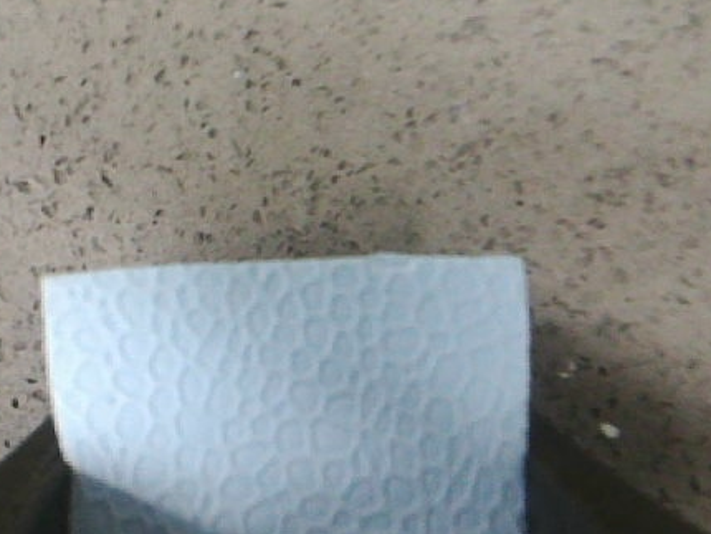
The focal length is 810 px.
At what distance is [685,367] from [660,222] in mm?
30

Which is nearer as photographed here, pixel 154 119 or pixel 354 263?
pixel 354 263

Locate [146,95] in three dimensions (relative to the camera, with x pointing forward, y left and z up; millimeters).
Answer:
(170, 44, 37)

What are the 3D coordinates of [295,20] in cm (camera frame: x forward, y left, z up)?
(17.5, 1.3, 5.3)

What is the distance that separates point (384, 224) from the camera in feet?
0.554

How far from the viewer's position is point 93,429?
0.093 m

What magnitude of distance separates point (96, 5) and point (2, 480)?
0.117 meters

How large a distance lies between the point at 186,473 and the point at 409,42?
11.4 cm

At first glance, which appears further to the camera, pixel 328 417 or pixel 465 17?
pixel 465 17

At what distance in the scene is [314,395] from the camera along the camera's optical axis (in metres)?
0.096

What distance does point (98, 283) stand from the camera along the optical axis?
94mm

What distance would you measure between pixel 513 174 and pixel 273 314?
9.1 cm

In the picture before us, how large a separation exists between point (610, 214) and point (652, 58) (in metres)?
0.035

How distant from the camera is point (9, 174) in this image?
0.542ft

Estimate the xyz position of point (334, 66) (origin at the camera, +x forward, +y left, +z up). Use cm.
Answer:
(17.3, 0.4, 4.3)

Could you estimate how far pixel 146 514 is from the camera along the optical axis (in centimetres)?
9.2

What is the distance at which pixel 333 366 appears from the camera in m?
0.096

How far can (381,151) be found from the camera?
0.562 feet

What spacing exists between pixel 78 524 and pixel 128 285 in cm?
2.8

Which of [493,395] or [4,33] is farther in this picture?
[4,33]

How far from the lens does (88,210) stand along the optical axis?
16.5cm
